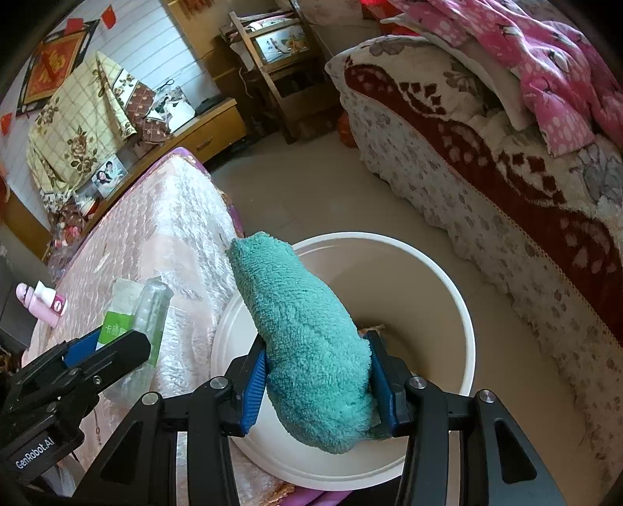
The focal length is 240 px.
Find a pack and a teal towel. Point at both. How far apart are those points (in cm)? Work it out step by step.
Pack: at (132, 315), depth ≈ 11.1 cm
Teal towel: at (304, 331), depth ≈ 9.3 cm
Offset across the image ≈ 10.3 cm
Depth offset = 11.1 − 9.3 = 1.8 cm
Total distance = √(offset across the image² + depth offset²) = √(10.3² + 1.8²) = 10.5 cm
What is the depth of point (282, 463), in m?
0.168
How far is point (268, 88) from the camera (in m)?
0.936
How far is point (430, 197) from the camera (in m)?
0.540
